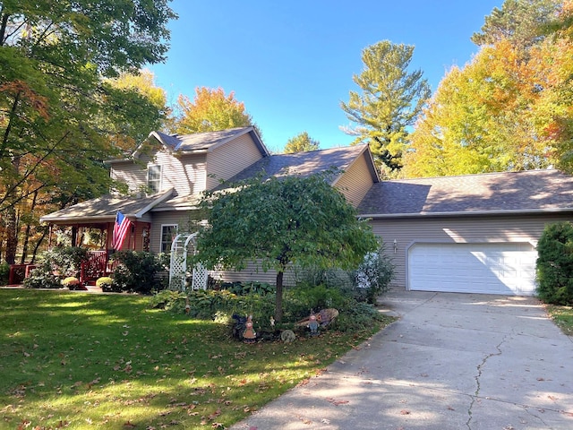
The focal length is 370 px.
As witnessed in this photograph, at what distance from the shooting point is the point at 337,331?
7.37 m

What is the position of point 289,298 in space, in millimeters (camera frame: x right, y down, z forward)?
(75, 1998, 8719)

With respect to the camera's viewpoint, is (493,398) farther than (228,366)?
No

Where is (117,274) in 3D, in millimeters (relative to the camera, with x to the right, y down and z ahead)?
(-5975, 2108, 12930)

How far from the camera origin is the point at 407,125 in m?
31.2

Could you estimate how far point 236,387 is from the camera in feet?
15.1

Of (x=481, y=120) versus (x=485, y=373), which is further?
(x=481, y=120)

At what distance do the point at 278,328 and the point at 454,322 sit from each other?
13.5ft

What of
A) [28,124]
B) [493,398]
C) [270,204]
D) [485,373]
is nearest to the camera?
[493,398]

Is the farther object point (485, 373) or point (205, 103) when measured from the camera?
point (205, 103)

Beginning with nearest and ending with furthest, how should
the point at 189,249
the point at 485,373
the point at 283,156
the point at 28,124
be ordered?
the point at 485,373 < the point at 28,124 < the point at 189,249 < the point at 283,156

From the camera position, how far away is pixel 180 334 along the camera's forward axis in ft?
24.2

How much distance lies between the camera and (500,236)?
13008 millimetres

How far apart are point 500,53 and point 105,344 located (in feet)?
73.7

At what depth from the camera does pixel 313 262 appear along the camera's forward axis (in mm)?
6344

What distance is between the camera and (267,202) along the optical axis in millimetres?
6387

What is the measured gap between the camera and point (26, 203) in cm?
1858

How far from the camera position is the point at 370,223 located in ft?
49.4

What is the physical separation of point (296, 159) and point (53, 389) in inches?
551

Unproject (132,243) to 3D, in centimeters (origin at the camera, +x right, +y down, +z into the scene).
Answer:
(-674, 123, 1594)

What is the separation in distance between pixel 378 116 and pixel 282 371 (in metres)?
30.1

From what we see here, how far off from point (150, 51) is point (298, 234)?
403 inches

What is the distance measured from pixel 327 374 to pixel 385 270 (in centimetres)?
559
